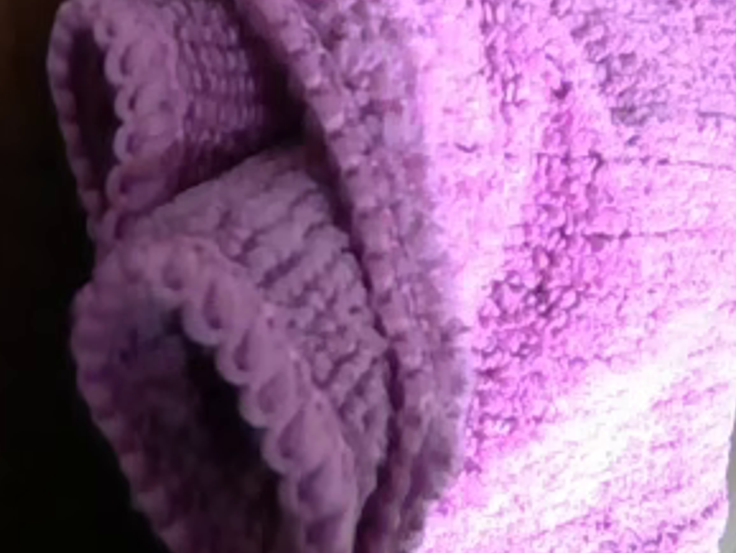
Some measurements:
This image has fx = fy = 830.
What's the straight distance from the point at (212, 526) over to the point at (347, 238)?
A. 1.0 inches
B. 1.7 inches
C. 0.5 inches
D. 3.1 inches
A.
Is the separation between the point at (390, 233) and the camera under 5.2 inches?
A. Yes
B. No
A.
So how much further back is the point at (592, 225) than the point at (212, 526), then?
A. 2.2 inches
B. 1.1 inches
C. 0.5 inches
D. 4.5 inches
A.
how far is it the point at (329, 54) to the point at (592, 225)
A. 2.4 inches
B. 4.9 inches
A.
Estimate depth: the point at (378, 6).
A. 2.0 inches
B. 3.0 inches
B.
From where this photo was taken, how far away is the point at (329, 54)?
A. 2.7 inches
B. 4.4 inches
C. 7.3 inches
A.
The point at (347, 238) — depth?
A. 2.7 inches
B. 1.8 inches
A.
